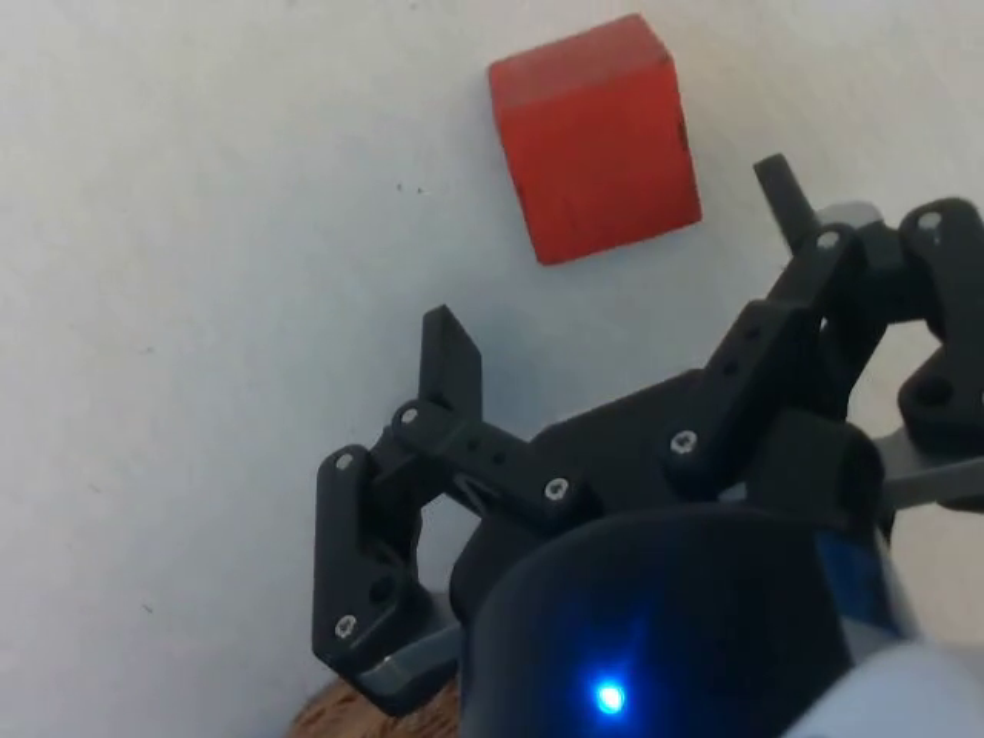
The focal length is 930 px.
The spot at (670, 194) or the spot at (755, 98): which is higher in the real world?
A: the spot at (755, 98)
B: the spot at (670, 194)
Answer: B
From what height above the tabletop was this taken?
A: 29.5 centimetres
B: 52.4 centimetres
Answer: A
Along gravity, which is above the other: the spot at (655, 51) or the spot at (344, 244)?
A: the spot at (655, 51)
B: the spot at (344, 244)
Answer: A
